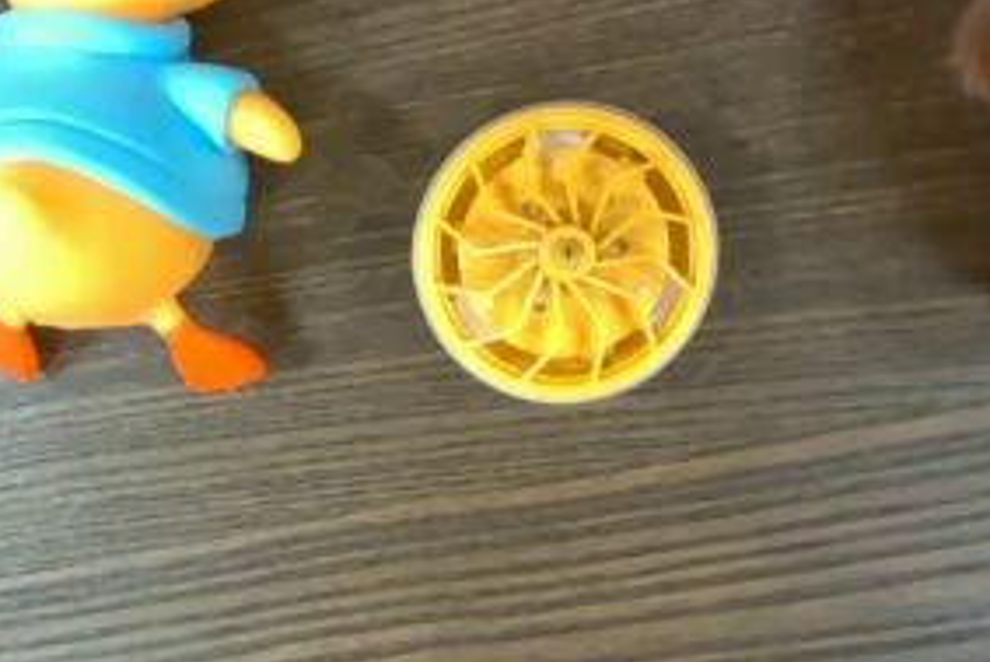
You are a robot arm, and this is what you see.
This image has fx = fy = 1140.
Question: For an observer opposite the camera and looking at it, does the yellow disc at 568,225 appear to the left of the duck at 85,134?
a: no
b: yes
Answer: b

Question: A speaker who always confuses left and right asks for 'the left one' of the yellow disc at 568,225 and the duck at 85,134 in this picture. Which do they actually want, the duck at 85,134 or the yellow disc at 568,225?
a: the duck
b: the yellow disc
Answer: b

